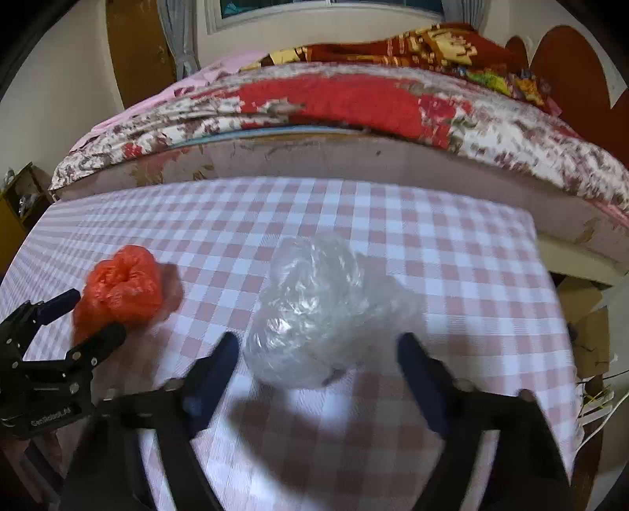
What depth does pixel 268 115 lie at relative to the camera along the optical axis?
25.7 centimetres

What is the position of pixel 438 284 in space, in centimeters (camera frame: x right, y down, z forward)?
(8.6, 1.0, 15.6)

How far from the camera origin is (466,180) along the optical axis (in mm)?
250

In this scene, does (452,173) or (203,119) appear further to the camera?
(203,119)

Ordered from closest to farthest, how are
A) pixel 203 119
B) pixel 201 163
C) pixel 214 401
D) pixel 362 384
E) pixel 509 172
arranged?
pixel 214 401 < pixel 362 384 < pixel 509 172 < pixel 203 119 < pixel 201 163

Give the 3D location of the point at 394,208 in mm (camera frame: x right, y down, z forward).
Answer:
(71, -56, 206)

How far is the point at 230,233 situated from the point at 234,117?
18.8cm

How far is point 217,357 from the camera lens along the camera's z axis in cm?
8.5

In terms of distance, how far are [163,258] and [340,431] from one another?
203 mm

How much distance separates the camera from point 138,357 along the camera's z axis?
136 millimetres

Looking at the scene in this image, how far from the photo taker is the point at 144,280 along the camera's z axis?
0.140 m

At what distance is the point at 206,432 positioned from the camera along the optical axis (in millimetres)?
107

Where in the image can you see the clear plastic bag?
(319, 311)

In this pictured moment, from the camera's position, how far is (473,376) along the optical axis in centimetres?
11.4

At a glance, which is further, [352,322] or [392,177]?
[392,177]

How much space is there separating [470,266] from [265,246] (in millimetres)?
165

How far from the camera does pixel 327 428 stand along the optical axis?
10.9 centimetres

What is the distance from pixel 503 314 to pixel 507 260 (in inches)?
2.28
